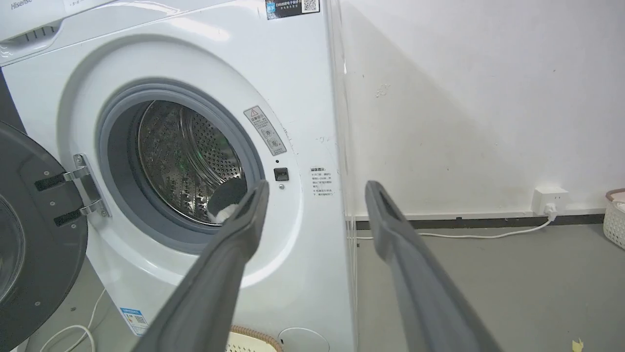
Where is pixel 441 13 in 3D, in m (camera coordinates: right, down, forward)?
(0.379, -0.465, 0.684)

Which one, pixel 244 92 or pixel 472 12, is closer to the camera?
pixel 244 92

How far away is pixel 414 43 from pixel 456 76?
0.167 m

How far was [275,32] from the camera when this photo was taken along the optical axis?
0.296 meters

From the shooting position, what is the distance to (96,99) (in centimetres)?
40.3

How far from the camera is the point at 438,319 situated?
57mm

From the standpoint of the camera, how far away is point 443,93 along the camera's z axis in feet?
2.503

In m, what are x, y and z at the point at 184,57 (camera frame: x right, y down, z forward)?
(-0.187, -0.169, 0.346)

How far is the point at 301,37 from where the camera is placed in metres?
0.294

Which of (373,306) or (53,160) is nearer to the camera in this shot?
(53,160)

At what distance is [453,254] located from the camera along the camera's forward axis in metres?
0.796

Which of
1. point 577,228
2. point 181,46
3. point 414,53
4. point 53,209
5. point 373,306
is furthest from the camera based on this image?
point 577,228

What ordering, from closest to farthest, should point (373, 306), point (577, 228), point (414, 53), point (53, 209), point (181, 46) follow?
point (181, 46), point (53, 209), point (373, 306), point (414, 53), point (577, 228)

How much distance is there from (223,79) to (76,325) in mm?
945

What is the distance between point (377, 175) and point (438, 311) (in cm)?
87.1

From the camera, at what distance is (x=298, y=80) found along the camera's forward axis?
313 mm

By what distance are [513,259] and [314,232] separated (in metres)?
0.749

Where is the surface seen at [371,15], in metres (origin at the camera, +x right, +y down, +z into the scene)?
(0.182, -0.479, 0.722)

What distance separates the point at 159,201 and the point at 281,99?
42.2cm

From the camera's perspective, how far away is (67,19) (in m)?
0.341

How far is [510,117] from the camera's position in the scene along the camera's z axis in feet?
2.466

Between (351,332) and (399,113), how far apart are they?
66.0 cm
